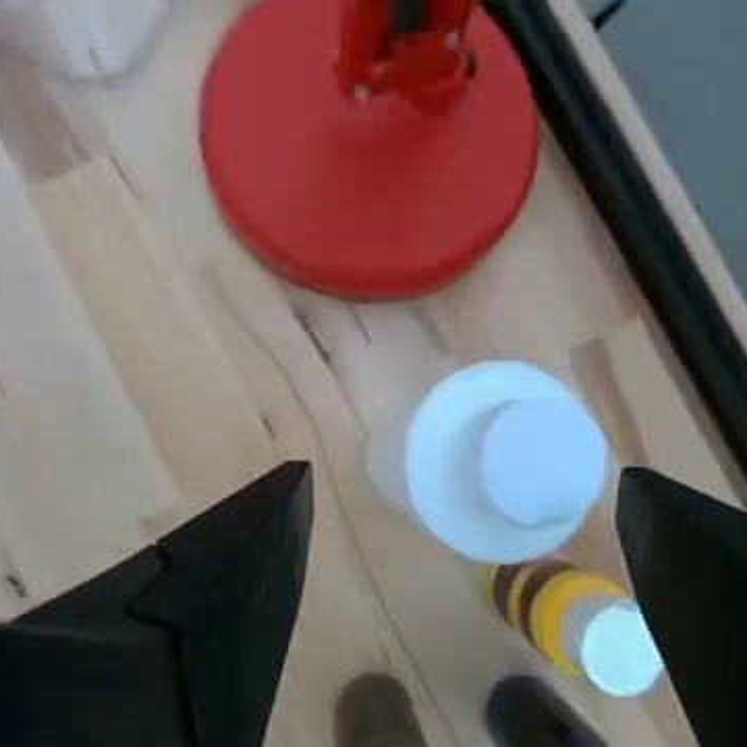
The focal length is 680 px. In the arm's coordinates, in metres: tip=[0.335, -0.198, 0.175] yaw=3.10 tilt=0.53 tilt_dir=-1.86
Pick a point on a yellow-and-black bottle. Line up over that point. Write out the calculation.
Yellow-and-black bottle: at (573, 611)
Going straight down, the gripper lands at: (418, 488)
Gap right in the picture ≈ 0.059 m
Gap up in the picture ≈ -0.041 m
Picture right, in the arm's axes = (cos(yaw), sin(yaw)) = (cos(3.10), sin(3.10)) = (-0.999, 0.042)
Picture up, in the arm's axes = (-sin(yaw), cos(yaw)) = (-0.042, -0.999)
Move = gap right · picture right + gap up · picture up = 0.059 · (-0.999, 0.042) + (-0.041) · (-0.042, -0.999) = (-0.057, 0.043) m
Target = tip + move = (0.335, -0.198) + (-0.057, 0.043) = (0.278, -0.155) m
Distance to move = √((-0.057)² + 0.043²) = 0.071 m
Lined up before the move (within 0.02 m)? 0.071 ≥ 0.02, so no
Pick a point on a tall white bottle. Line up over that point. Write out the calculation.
Tall white bottle: at (507, 461)
Going straight down, the gripper lands at: (418, 488)
Gap right in the picture ≈ 0.016 m
Gap up in the picture ≈ 0.006 m
Picture right, in the arm's axes = (cos(yaw), sin(yaw)) = (cos(3.10), sin(3.10)) = (-0.999, 0.042)
Picture up, in the arm's axes = (-sin(yaw), cos(yaw)) = (-0.042, -0.999)
Move = gap right · picture right + gap up · picture up = 0.016 · (-0.999, 0.042) + 0.006 · (-0.042, -0.999) = (-0.016, -0.005) m
Target = tip + move = (0.335, -0.198) + (-0.016, -0.005) = (0.319, -0.203) m
Distance to move = √((-0.016)² + (-0.005)²) = 0.017 m
Lined up before the move (within 0.02 m)? 0.017 < 0.02, so yes
